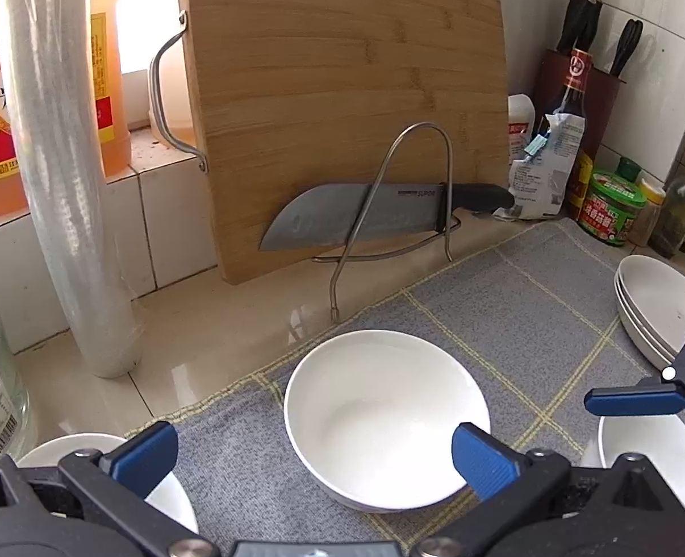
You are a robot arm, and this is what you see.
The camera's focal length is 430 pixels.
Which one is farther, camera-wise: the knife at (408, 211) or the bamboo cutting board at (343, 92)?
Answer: The knife
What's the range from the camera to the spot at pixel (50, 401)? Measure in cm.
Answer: 23.4 cm
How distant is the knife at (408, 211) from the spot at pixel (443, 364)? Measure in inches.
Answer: 5.7 in
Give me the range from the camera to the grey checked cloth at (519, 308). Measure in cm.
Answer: 38.1 cm
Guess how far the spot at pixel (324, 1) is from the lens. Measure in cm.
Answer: 25.1 cm
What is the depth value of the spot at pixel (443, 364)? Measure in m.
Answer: 0.246 m
